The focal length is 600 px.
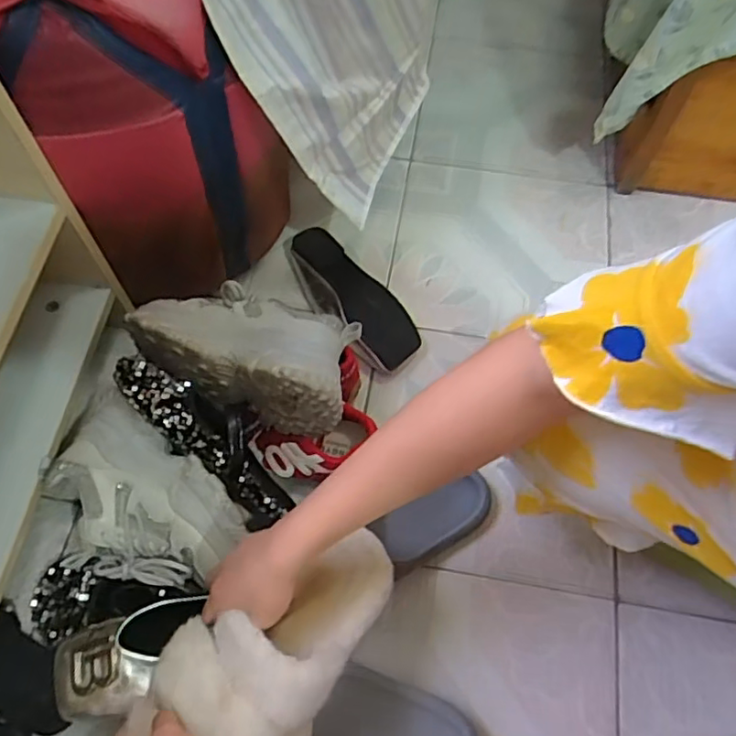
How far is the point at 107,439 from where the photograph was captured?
60.2cm

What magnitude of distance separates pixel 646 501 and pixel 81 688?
19.53 inches

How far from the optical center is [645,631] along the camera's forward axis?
0.635 m

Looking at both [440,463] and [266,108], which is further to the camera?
[266,108]

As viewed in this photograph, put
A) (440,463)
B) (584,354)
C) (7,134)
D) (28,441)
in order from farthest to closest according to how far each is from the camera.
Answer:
1. (28,441)
2. (7,134)
3. (440,463)
4. (584,354)

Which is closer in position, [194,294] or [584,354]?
[584,354]

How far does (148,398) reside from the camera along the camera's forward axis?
57.1cm

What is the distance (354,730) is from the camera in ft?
1.774

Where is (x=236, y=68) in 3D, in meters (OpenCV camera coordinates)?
(-0.121, -0.277, 0.553)

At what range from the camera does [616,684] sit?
614 mm

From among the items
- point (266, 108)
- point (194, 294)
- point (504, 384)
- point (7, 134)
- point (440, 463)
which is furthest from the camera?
point (194, 294)

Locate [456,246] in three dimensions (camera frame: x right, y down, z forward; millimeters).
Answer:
(128, -176, 869)

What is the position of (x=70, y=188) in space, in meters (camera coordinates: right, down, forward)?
(-0.292, -0.177, 0.585)

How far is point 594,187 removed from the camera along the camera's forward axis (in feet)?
3.007

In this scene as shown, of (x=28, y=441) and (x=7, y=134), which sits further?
(x=28, y=441)

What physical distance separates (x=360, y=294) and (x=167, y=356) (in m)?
0.279

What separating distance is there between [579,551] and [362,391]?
0.316m

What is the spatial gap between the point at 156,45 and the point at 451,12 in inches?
28.72

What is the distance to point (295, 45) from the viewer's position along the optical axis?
1.917 ft

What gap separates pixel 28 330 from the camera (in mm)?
668

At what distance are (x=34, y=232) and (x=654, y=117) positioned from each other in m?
0.739

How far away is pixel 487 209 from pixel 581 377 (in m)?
0.653

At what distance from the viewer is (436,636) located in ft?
2.014
